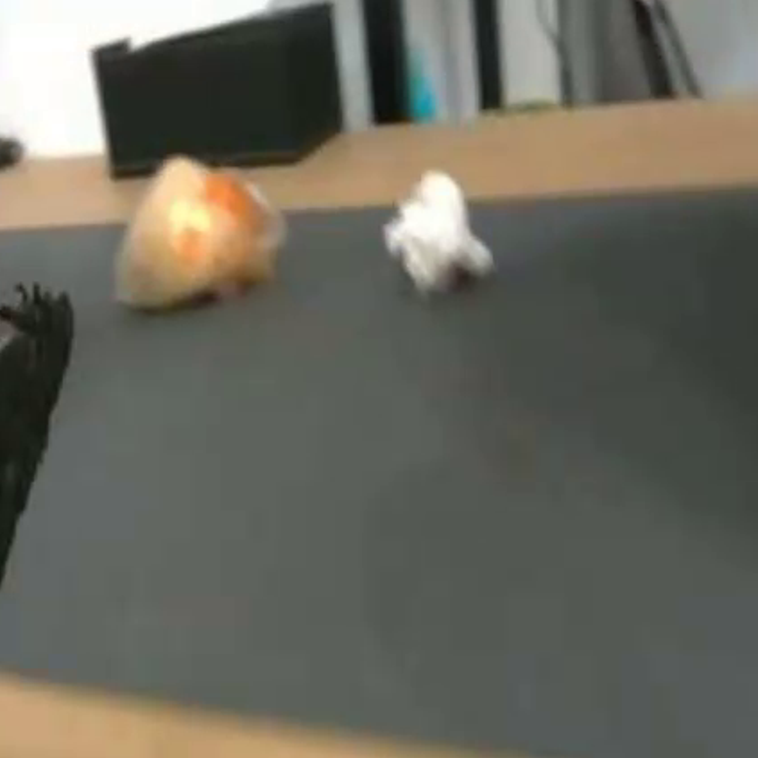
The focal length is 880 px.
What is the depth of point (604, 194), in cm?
55.2
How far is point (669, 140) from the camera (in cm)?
63.3
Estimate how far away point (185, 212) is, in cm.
48.3
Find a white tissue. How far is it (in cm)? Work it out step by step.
Position in the image: (432, 241)
Endpoints: (392, 253), (467, 219)
Apparent size = √((467 − 392)² + (253 − 219)²) = 82 px
Real size ≈ 4.2 cm
Distance = focal length × real size / apparent size = 880 × 4.2 / 82 = 45.1 cm
